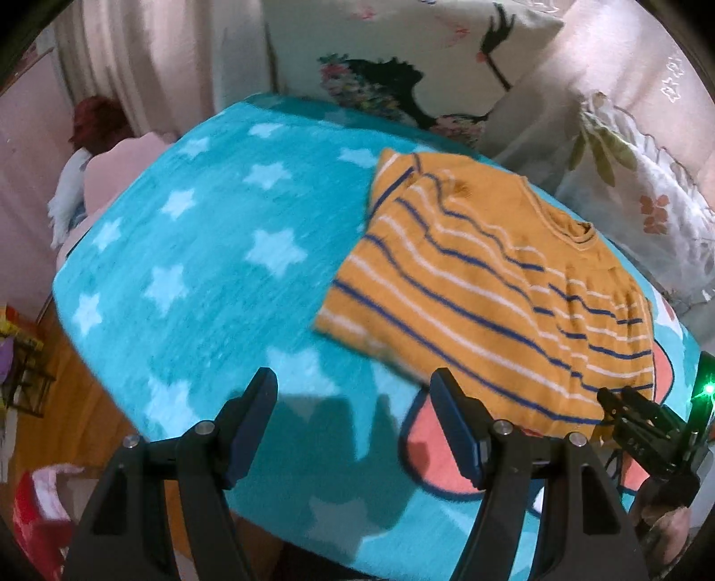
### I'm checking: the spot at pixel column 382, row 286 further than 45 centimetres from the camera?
No.

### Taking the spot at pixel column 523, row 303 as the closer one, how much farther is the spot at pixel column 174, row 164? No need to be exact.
10 centimetres.

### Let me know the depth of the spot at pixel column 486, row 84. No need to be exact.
22 centimetres.

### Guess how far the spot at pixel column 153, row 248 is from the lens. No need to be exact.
23 centimetres.

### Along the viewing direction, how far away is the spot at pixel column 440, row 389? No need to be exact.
10 centimetres.

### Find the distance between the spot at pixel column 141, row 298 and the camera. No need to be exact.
21 centimetres.

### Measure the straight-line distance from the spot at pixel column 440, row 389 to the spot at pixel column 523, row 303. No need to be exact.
14 centimetres.

